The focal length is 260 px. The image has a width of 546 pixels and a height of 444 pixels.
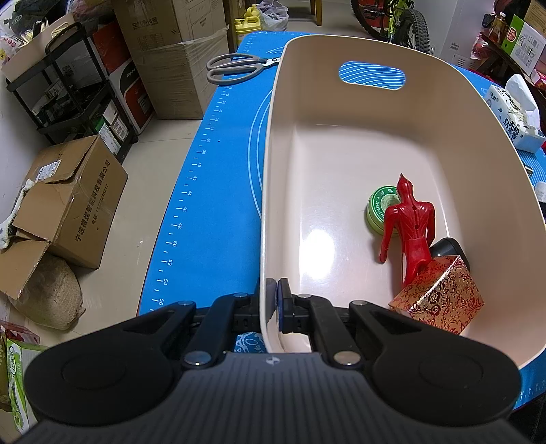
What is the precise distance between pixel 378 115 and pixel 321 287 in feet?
0.732

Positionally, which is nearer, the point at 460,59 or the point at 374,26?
the point at 460,59

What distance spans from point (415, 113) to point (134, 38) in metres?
0.927

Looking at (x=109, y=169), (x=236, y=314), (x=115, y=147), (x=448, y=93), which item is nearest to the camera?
(x=236, y=314)

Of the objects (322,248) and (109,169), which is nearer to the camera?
(322,248)

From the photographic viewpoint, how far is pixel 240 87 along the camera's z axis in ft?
1.163

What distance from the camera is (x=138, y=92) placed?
863 millimetres

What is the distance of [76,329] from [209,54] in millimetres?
1119

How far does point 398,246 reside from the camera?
228mm

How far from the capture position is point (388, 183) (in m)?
0.262

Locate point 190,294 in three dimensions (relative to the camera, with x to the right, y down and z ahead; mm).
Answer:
(-76, 65, 218)

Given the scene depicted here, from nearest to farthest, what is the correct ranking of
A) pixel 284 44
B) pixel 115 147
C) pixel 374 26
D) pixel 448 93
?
pixel 448 93
pixel 284 44
pixel 115 147
pixel 374 26

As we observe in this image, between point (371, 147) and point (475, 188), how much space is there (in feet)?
0.450

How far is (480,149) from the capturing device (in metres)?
0.184

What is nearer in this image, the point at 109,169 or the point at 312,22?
the point at 109,169

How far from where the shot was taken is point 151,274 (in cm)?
22.7

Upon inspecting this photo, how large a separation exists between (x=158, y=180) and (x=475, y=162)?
915 millimetres

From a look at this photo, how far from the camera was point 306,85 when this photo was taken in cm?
25.6

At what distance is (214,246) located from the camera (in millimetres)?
239

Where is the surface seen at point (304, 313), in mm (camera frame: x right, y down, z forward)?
(13, 37, 101)

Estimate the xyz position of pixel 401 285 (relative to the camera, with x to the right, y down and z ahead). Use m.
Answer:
(0.118, 0.058, 0.211)

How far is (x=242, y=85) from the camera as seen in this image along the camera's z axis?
1.173 ft

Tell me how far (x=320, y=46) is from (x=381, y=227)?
19.6 centimetres
